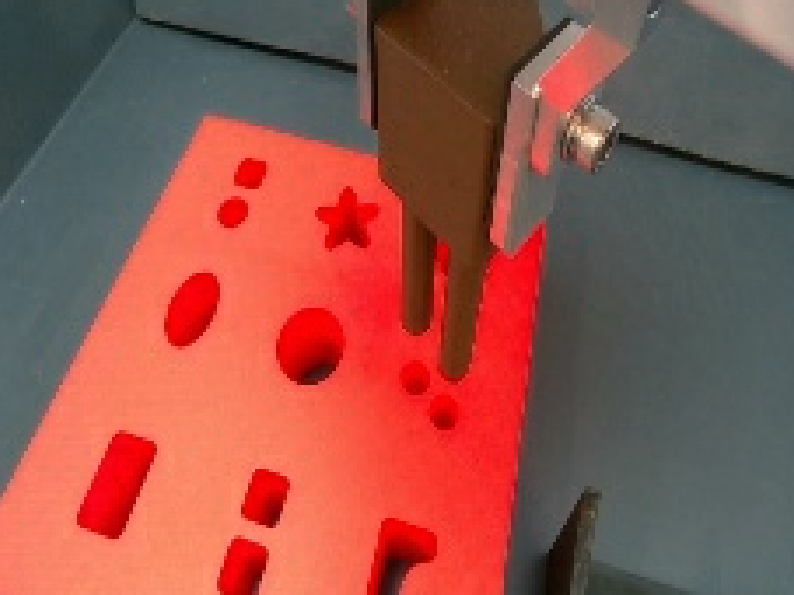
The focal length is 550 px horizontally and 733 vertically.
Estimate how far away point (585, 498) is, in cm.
22.9
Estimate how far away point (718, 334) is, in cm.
34.8
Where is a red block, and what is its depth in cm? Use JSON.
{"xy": [225, 481], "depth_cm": 25.4}
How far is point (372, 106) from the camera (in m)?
0.146
